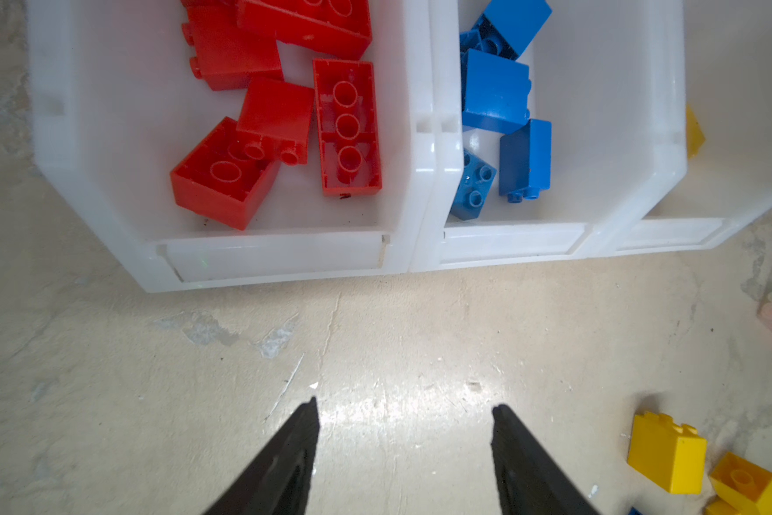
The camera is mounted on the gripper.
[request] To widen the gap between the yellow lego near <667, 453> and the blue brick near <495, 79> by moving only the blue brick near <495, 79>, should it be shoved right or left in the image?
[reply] Left
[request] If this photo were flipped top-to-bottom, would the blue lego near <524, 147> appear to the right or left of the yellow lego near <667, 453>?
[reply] Left
